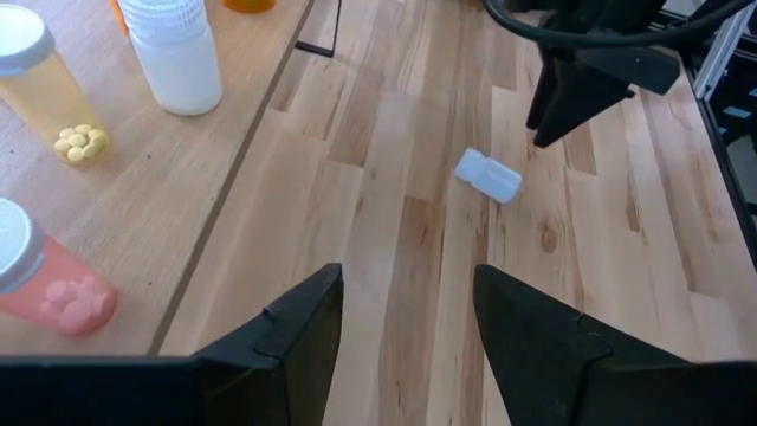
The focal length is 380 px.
Question: How far in front of the tool tip does the small orange vial near (56, 294) sit along the gripper's axis, ignoring sideways offset? In meters, please.
Answer: 0.006

Question: From the end effector's own viewpoint, up or down to point at the white ribbed cap near (27, 40)?
Answer: up

Question: How much do the fingers need to go left or right to get in line with the small orange vial near (56, 294)? In meters, please.
Answer: 0.112 to the left

